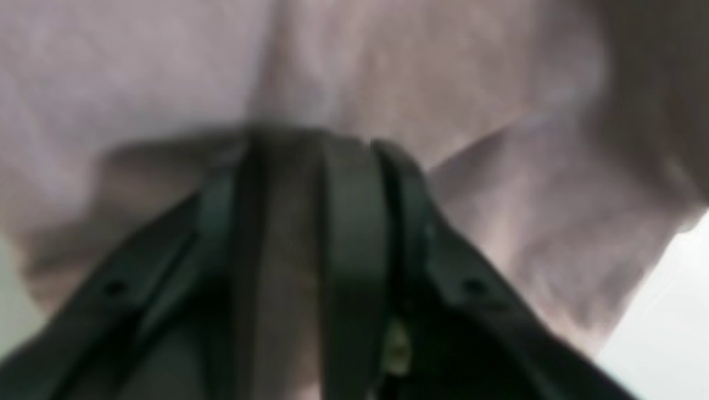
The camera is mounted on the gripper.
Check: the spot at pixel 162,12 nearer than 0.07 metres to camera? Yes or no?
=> no
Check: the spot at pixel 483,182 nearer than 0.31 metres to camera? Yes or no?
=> yes
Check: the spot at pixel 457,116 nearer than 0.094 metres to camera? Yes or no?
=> no
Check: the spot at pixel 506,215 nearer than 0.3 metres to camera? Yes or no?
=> yes
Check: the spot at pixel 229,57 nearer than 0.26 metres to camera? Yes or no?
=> yes
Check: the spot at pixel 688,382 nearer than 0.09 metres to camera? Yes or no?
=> no
